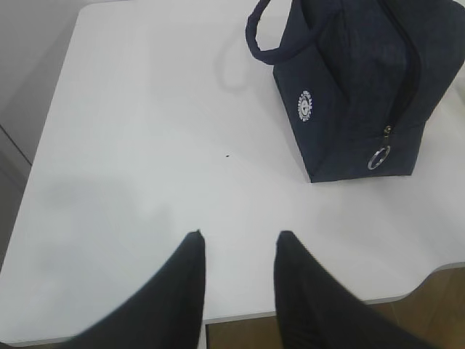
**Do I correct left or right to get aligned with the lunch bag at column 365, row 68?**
right

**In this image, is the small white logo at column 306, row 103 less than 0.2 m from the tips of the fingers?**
no

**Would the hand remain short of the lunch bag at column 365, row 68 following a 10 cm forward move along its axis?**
yes

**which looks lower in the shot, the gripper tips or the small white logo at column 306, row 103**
the gripper tips

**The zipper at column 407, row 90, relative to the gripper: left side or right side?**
right

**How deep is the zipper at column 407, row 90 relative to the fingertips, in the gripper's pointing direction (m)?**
approximately 0.204 m

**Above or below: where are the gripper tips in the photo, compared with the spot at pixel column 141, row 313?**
above

